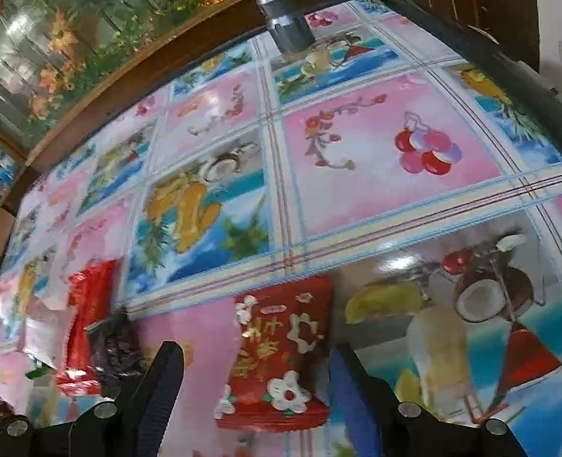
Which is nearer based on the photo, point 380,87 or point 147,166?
point 380,87

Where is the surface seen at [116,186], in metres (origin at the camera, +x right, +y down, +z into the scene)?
(-0.190, -0.053, 0.333)

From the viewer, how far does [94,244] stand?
28.3cm

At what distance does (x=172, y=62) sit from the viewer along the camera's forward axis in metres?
0.996

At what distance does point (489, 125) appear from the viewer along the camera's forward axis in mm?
168

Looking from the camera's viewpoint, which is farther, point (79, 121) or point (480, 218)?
point (79, 121)

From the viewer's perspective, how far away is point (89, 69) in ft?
3.211

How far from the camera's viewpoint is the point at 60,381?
0.180 m

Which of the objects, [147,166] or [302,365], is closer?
[302,365]

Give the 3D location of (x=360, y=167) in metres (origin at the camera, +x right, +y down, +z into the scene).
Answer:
(0.050, -0.039, 0.192)

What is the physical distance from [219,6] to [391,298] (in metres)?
1.134

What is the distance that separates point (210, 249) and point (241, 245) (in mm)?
23

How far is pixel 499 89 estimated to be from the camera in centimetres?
18.0

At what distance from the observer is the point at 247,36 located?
0.419 m

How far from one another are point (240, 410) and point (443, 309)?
9.8cm

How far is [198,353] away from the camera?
0.163 m

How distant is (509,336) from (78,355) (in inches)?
10.26

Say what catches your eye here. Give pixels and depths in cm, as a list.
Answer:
- red flowered packet (281,361): 11.9 cm
- dark packet (116,340): 17.3 cm
- red pouch (85,320): 19.7 cm
